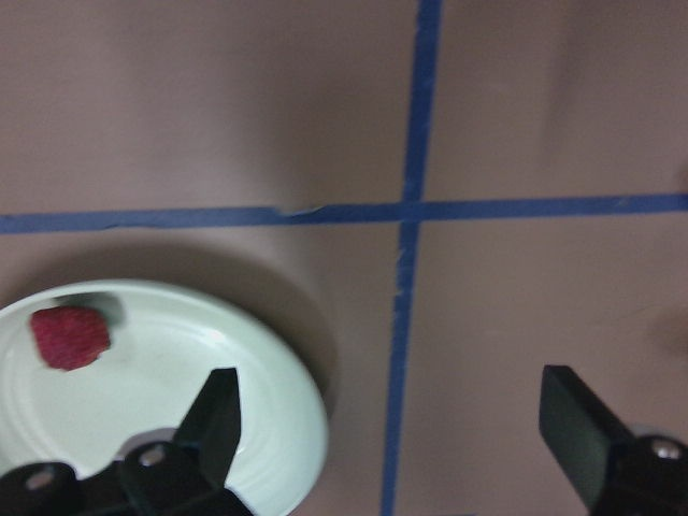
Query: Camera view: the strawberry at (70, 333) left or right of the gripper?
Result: Looks like left.
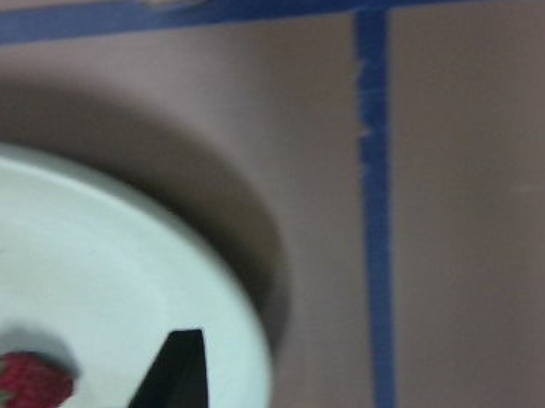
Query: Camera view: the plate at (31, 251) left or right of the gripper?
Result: Looks like left.
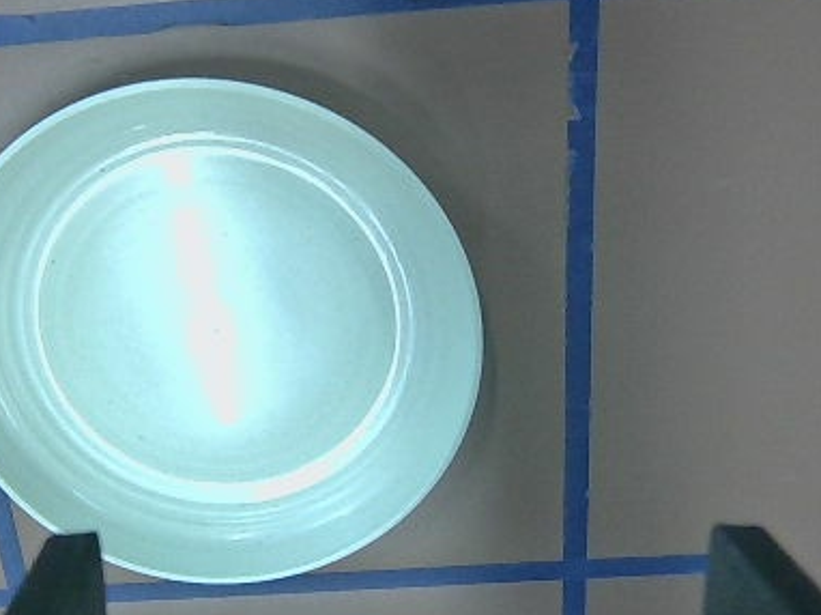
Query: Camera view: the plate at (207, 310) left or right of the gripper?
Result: Looks like left.
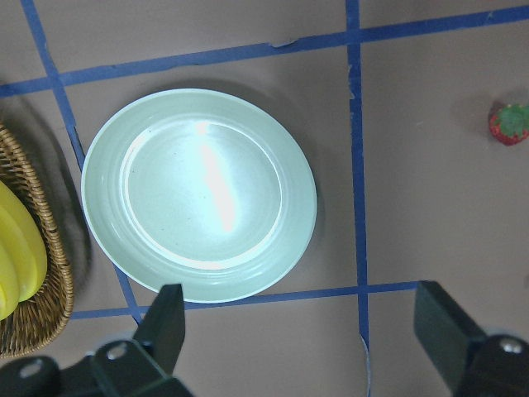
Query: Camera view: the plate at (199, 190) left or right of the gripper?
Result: Looks like left.
